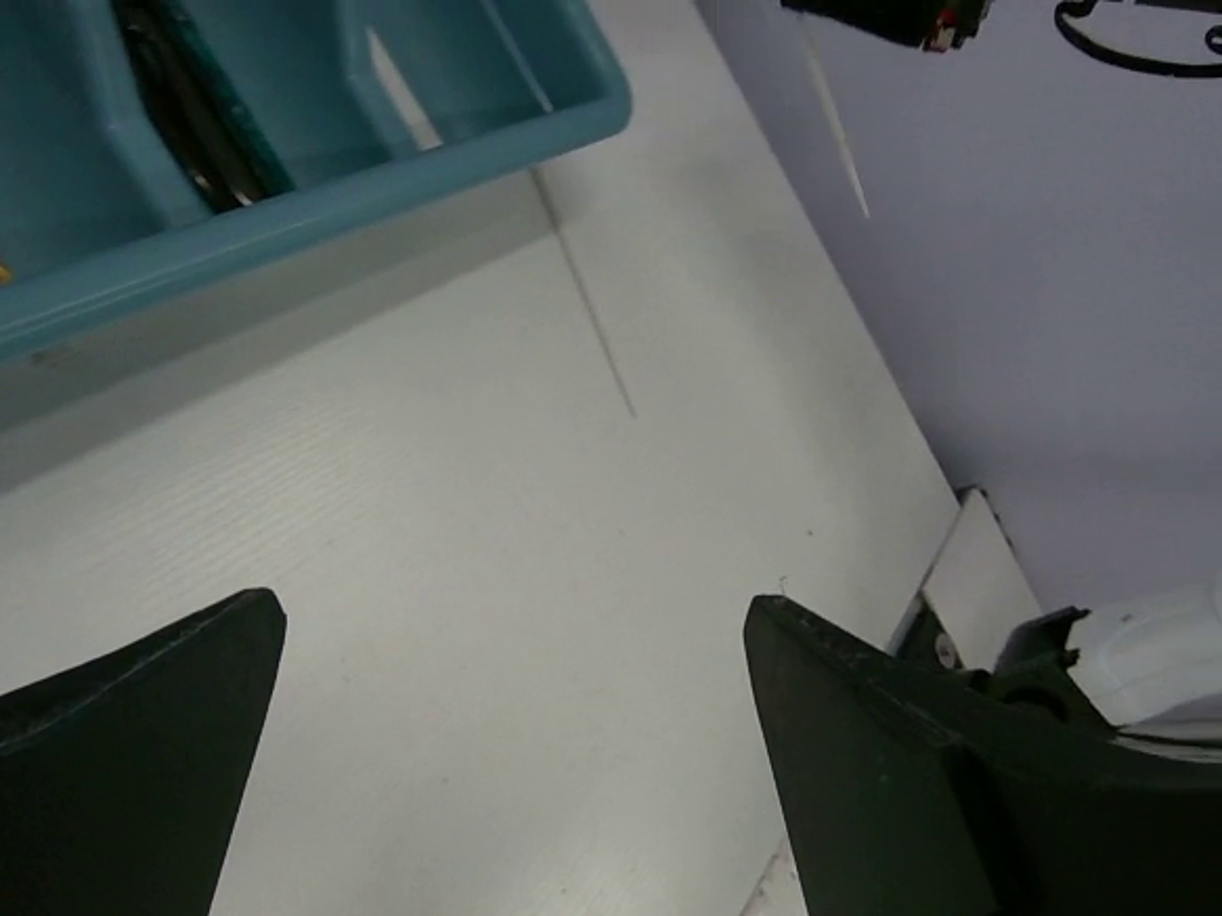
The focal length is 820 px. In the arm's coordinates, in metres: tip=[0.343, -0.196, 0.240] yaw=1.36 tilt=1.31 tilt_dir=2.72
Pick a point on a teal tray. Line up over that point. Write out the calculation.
Teal tray: at (19, 93)
Spot straight below the gripper: (172, 713)
Offset right in the image ≈ -0.099 m
Offset up in the image ≈ 0.219 m
Image right, in the arm's axes = (cos(yaw), sin(yaw)) = (cos(1.36), sin(1.36)) = (0.209, 0.978)
Image up, in the arm's axes = (-sin(yaw), cos(yaw)) = (-0.978, 0.209)
Move = offset right × image right + offset up × image up = -0.099 × (0.209, 0.978) + 0.219 × (-0.978, 0.209) = (-0.235, -0.051) m
Target = tip + move = (0.343, -0.196) + (-0.235, -0.051) = (0.108, -0.247) m
Distance to move = √((-0.235)² + (-0.051)²) = 0.240 m
Lined up before moving (within 0.02 m)? 0.240 ≥ 0.02, so no
